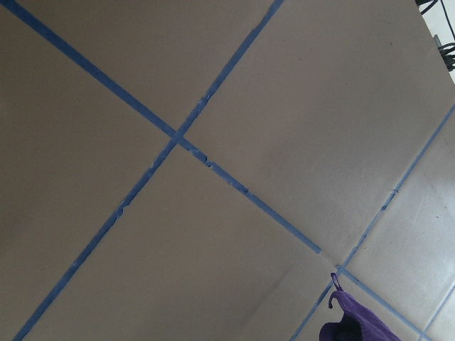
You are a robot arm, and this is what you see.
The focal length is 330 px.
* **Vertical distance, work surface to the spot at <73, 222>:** 0 mm
